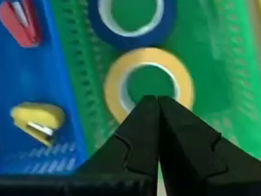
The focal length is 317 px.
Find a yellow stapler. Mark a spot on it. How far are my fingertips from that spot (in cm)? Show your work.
Where the fingertips would meet: pixel (161, 116), depth ≈ 11.0 cm
Yellow stapler: pixel (39, 122), depth ≈ 24.2 cm
Ahead = object depth - fingertip depth = 24.2 - 11.0 = 13.2 cm
Right of the fingertips ≈ -8.1 cm
Down from the fingertips ≈ 2.8 cm
Total distance = √(ahead² + right² + down²) = √(13.2² + (-8.1)² + 2.8²) = 15.7 cm
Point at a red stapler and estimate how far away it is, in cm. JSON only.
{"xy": [20, 21], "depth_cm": 24.0}
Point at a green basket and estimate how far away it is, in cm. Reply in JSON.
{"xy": [232, 29], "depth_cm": 20.0}
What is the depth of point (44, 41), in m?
0.251
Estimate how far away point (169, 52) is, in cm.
21.6
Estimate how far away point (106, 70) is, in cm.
23.3
